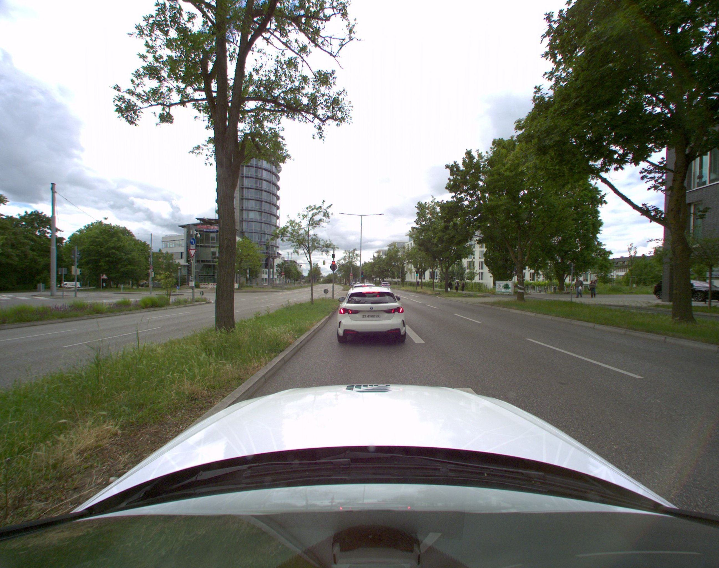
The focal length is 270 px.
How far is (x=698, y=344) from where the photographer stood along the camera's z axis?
6.00 m

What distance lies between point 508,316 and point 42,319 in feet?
67.1

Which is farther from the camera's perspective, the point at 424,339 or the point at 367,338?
the point at 424,339

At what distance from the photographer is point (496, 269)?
32.0m

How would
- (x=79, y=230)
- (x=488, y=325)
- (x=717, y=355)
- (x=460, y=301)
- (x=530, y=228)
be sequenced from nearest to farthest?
(x=717, y=355), (x=488, y=325), (x=530, y=228), (x=460, y=301), (x=79, y=230)

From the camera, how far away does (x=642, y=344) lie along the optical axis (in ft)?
21.0

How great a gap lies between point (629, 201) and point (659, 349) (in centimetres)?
587

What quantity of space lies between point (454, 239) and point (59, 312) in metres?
22.5

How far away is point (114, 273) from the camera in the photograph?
51.5m

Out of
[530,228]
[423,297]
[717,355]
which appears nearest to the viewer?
[717,355]

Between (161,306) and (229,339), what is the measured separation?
55.9 ft

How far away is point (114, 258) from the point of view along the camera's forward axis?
4695 centimetres

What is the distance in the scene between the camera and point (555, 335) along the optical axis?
772cm

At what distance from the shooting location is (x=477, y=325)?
31.5 feet

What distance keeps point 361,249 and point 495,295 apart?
18.9 meters

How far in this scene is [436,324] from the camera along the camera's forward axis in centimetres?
1007

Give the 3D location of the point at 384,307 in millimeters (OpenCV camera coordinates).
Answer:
(488, 598, 6562)

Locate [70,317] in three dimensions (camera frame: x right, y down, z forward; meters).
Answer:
(-13.94, 1.63, 12.76)

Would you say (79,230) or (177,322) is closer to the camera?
(177,322)

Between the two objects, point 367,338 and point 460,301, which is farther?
point 460,301

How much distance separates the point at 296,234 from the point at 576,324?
1303 cm

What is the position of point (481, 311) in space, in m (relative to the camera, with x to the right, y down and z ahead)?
(6.04, 1.50, 13.89)

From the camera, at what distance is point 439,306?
686 inches
